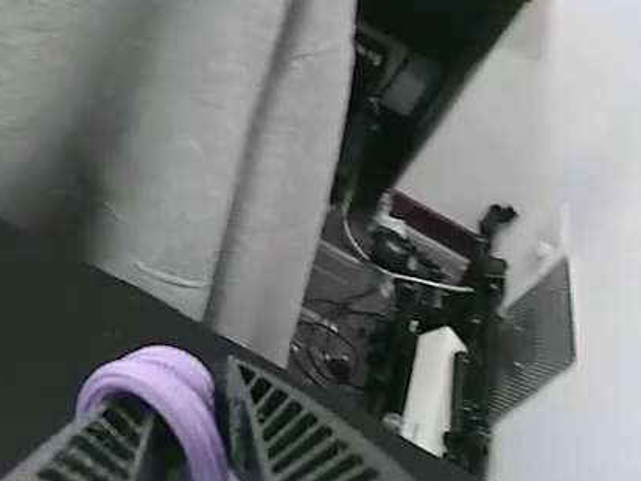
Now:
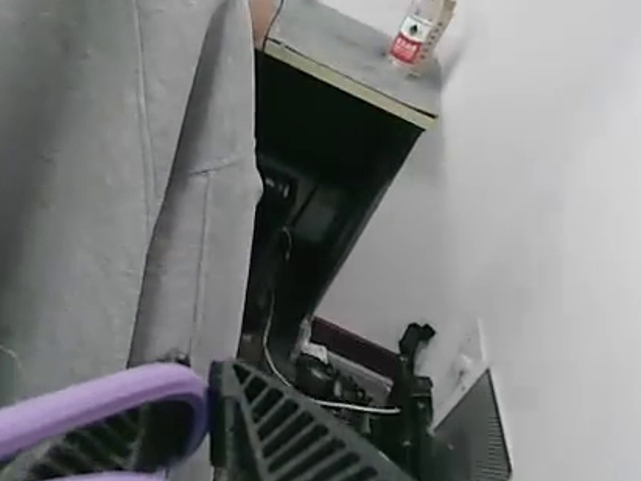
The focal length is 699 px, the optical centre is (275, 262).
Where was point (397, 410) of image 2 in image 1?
[470, 289]
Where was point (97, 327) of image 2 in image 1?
[196, 198]
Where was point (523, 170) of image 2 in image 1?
[633, 50]
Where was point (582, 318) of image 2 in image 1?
out of view
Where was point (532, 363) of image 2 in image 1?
[610, 253]
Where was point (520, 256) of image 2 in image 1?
[616, 143]
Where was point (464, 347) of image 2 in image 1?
[544, 233]
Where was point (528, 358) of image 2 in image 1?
[606, 248]
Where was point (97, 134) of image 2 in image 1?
[203, 21]
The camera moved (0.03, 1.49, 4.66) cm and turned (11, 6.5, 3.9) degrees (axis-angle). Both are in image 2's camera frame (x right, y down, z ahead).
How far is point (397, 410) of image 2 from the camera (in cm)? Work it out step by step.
In image 1: (470, 289)
Lens distortion: small
Corrected for the turn = (470, 289) rotated by (-11, -6.5, -3.9) degrees = (396, 413)
Shift in y = 413 - 410 = 3 px, too small to triangulate
Estimated depth ≈ 158.3 cm
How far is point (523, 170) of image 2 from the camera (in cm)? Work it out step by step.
In image 1: (633, 50)
Lens distortion: small
Corrected for the turn = (633, 50) rotated by (-11, -6.5, -3.9) degrees = (517, 178)
Shift in y = 178 - 170 = 8 px, too small to triangulate
Estimated depth ≈ 153.9 cm
